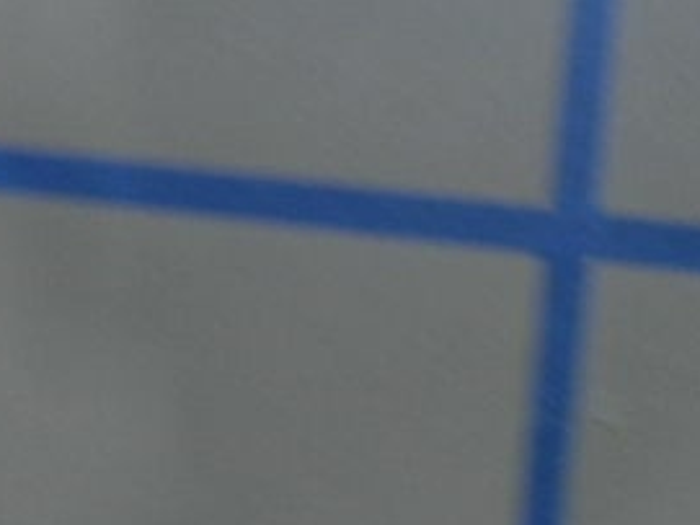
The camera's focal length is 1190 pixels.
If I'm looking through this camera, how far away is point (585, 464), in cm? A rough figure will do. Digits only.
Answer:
29
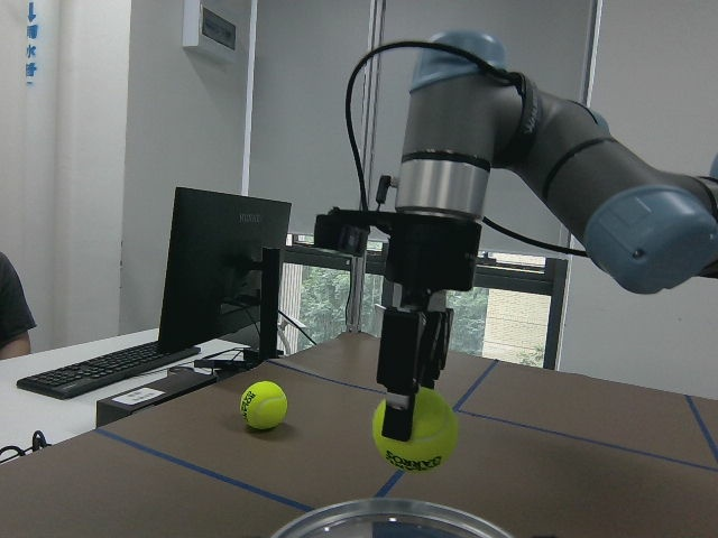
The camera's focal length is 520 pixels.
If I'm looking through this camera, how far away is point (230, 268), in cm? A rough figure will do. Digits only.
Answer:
115
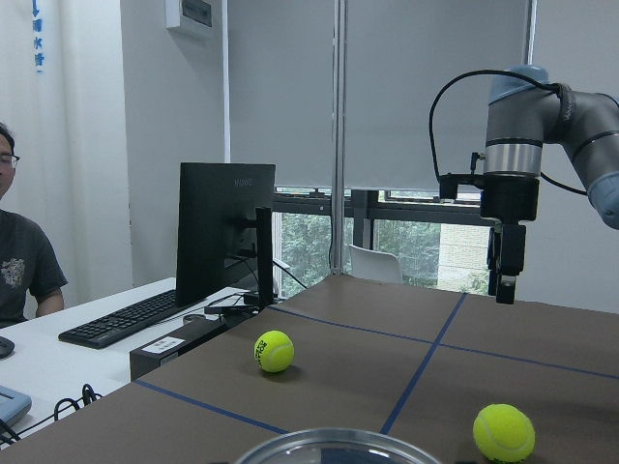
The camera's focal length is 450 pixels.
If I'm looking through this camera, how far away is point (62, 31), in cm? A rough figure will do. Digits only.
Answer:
224
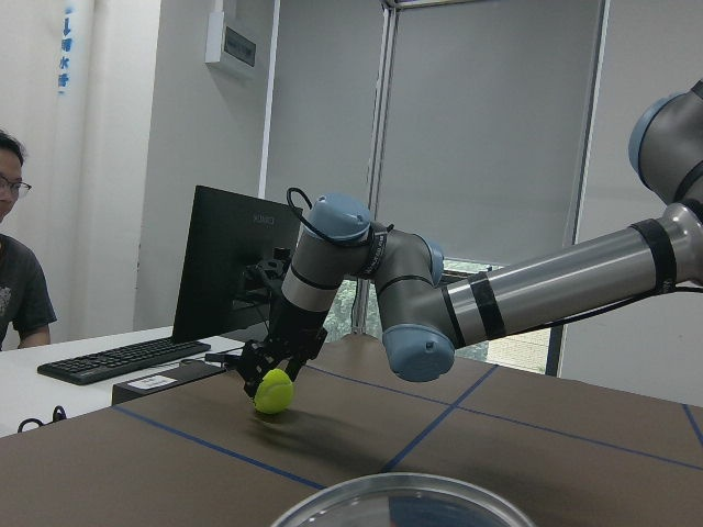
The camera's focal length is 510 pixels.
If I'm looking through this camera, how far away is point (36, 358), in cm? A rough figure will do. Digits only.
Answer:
124
